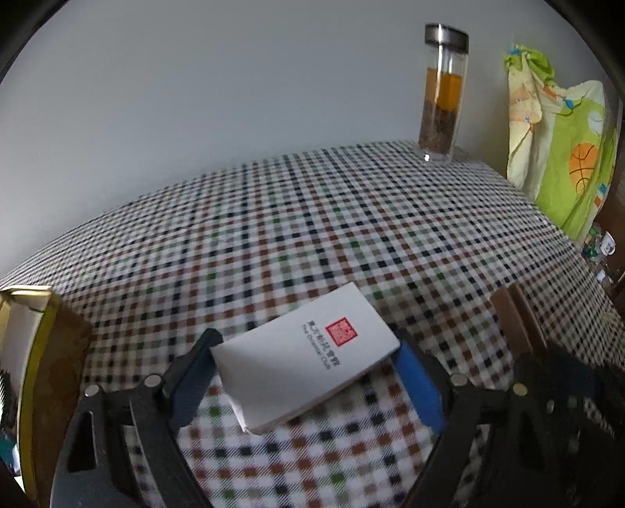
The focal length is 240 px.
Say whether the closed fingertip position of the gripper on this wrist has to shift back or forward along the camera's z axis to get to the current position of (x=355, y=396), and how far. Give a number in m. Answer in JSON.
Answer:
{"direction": "back", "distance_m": 0.028}

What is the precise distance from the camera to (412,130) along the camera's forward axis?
31.8 centimetres

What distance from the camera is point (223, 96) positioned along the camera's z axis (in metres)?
0.22

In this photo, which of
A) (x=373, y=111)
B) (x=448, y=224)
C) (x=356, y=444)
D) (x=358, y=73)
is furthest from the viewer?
(x=373, y=111)

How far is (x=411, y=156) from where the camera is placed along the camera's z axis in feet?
0.96

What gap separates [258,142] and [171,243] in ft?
0.60

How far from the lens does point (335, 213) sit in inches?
7.87

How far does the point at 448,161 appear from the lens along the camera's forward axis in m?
0.29

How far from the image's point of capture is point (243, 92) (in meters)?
0.23

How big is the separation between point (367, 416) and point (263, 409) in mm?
52

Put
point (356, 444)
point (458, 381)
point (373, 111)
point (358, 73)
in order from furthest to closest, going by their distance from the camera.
point (373, 111) → point (358, 73) → point (356, 444) → point (458, 381)

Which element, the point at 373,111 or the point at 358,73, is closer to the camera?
the point at 358,73

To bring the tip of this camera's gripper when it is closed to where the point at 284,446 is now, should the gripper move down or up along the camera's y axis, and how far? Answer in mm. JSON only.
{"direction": "down", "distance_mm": 48}

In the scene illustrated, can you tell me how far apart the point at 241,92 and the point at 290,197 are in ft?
0.52

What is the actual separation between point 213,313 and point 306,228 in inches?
3.78

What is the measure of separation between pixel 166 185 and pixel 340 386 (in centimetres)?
32.8

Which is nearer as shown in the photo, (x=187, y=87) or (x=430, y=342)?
(x=430, y=342)

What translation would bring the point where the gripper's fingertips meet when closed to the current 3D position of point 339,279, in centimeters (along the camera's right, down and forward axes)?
(2.2, -2.7, 2.1)

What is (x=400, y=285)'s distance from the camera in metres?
0.15

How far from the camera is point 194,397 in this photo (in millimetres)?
72

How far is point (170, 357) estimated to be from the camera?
0.12 meters

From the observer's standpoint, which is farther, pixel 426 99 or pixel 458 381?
pixel 426 99

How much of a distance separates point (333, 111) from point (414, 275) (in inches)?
9.90

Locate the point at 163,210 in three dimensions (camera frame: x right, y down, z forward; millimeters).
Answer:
(-154, -61, 221)

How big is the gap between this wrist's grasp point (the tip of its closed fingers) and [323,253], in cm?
5.9

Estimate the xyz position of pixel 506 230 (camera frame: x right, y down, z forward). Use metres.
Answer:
(0.211, -0.039, 0.184)

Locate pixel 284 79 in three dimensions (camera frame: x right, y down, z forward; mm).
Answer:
(-26, -231, 226)
